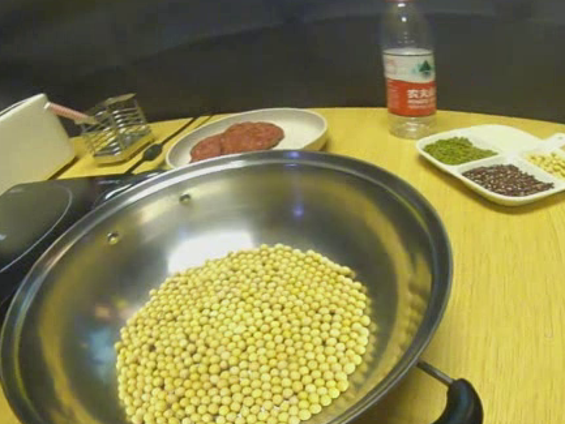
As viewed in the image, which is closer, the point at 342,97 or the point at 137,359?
the point at 137,359

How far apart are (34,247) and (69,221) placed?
0.044 metres

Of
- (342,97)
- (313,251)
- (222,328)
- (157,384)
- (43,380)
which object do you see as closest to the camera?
(43,380)

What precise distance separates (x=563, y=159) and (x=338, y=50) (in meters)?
0.369

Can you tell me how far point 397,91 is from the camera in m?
0.486

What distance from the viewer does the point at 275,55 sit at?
641 mm

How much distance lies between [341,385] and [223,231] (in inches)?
6.55

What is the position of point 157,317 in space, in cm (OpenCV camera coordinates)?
(-8.5, 7.9, 26.5)

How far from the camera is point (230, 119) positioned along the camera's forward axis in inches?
23.80

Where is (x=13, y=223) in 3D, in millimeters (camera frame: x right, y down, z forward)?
(-287, -4, 387)

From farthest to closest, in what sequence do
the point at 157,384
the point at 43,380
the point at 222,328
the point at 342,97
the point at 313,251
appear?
the point at 342,97
the point at 313,251
the point at 222,328
the point at 157,384
the point at 43,380

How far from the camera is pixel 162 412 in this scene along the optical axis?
19.7 centimetres

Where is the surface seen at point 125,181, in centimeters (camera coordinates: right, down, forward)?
(-15.8, -4.1, 40.9)

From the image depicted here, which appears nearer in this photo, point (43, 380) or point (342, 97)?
point (43, 380)

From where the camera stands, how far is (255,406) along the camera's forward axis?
0.195 metres

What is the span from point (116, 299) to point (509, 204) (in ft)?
1.125

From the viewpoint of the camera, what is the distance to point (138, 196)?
0.314 m

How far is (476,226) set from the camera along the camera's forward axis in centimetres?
33.3

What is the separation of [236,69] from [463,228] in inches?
19.74

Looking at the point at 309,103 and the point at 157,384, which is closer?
the point at 157,384

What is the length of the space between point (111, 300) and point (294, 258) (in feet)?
0.442

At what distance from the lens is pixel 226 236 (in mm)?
317

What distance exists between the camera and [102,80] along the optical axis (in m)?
0.747
